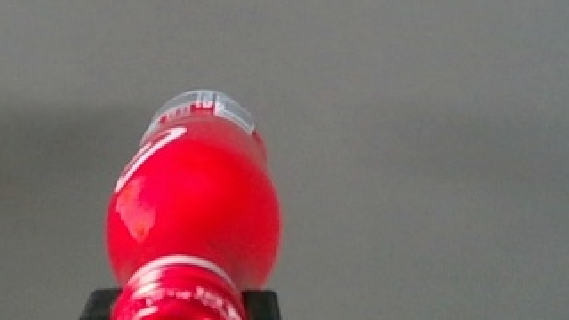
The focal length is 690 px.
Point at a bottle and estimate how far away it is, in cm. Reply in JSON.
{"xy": [192, 196], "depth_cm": 17.1}
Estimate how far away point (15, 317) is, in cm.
56.1
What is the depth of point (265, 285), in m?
0.56
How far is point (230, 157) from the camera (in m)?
0.18
